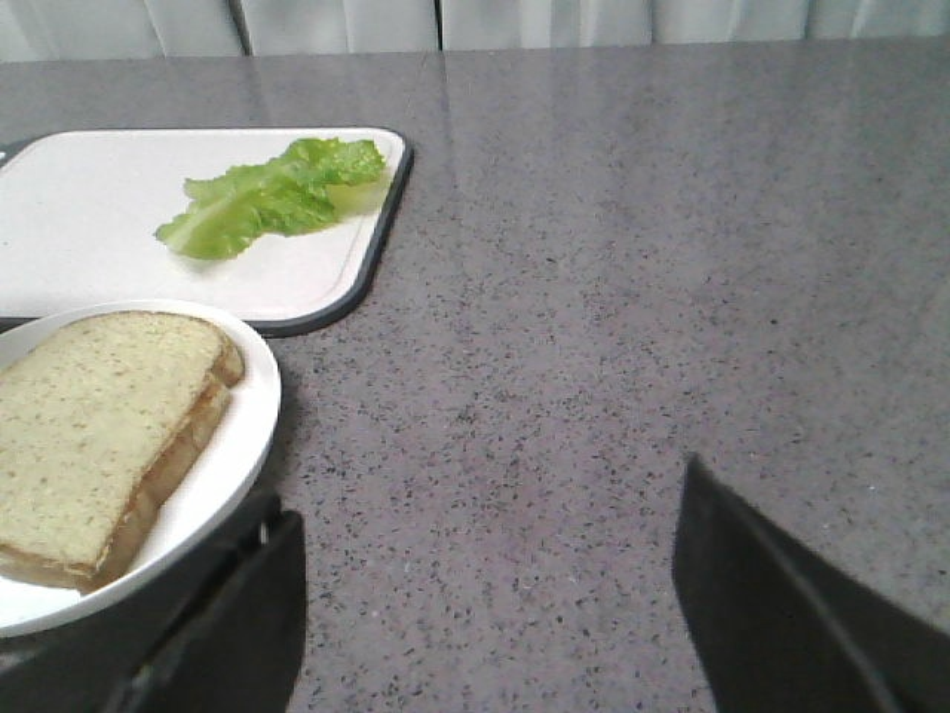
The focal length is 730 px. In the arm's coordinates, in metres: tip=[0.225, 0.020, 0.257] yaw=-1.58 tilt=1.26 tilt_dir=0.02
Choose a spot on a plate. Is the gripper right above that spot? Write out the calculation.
Plate: at (236, 444)
Spot straight below the gripper: below the image
Error right in the image ≈ -0.119 m
Error up in the image ≈ 0.152 m
Image right, in the arm's axes = (cos(yaw), sin(yaw)) = (cos(-1.58), sin(-1.58)) = (-0.009, -1.000)
Image up, in the arm's axes = (-sin(yaw), cos(yaw)) = (1.000, -0.009)
Move = error right × image right + error up × image up = -0.119 × (-0.009, -1.000) + 0.152 × (1.000, -0.009) = (0.153, 0.118) m
Target = tip + move = (0.225, 0.020) + (0.153, 0.118) = (0.378, 0.138) m
Distance to move = √(0.153² + 0.118²) = 0.193 m
Lined up (within 0.02 m)? 0.193 ≥ 0.02, so no
